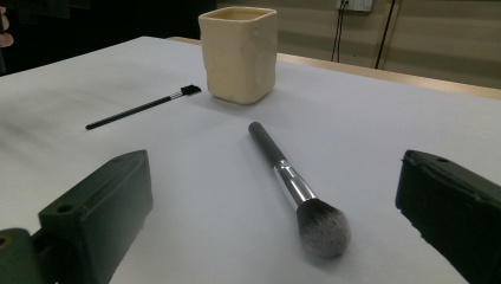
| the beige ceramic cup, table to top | 10.8 cm |
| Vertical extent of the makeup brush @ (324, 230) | 2.9 cm |
